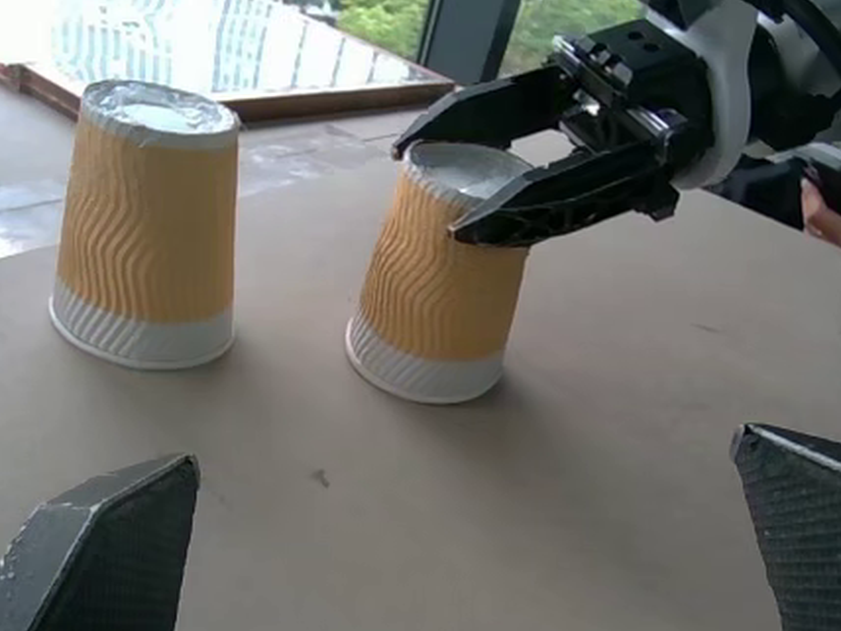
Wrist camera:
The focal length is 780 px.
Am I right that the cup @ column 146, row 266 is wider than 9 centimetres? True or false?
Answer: false
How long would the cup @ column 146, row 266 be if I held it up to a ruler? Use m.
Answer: about 0.099 metres
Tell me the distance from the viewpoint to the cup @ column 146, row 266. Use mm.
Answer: about 269 millimetres
